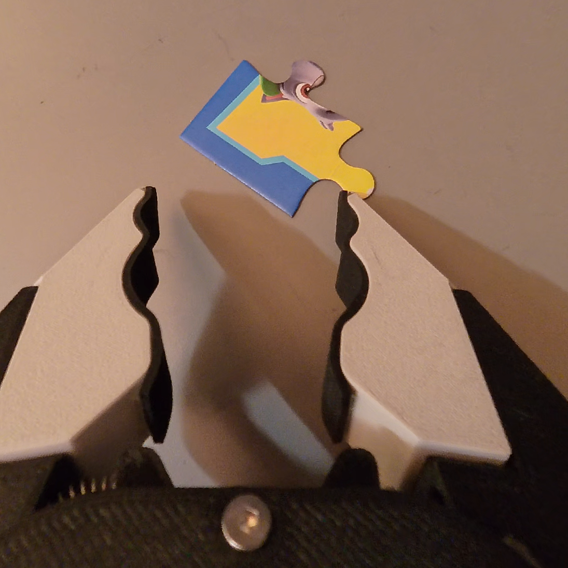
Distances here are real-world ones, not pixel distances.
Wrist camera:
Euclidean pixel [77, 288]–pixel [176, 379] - 6.8 cm
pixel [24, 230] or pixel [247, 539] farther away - pixel [24, 230]
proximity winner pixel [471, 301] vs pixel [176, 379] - pixel [471, 301]
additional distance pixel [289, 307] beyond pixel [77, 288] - 6.1 cm
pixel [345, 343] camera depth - 8.1 cm
